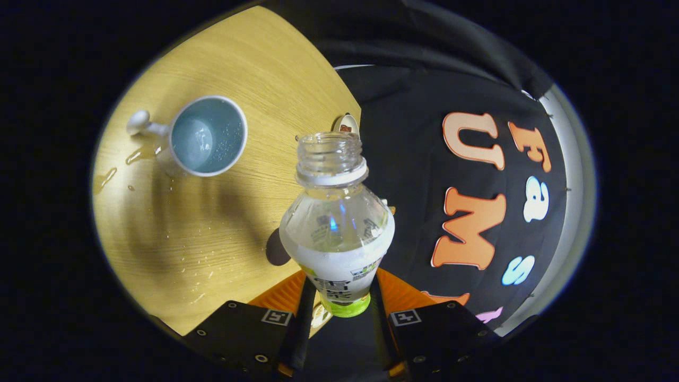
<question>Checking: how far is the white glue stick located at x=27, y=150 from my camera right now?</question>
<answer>Not found.</answer>
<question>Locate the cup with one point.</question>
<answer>x=208, y=136</answer>
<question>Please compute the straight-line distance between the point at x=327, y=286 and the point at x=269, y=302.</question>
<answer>~0.040 meters.</answer>
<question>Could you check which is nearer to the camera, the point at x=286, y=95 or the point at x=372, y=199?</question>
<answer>The point at x=372, y=199.</answer>
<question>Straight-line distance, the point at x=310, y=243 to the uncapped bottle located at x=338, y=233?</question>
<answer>~0.014 meters.</answer>
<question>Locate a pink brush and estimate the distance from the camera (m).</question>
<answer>No pink brush in this image.</answer>
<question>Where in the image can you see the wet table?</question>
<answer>x=223, y=233</answer>
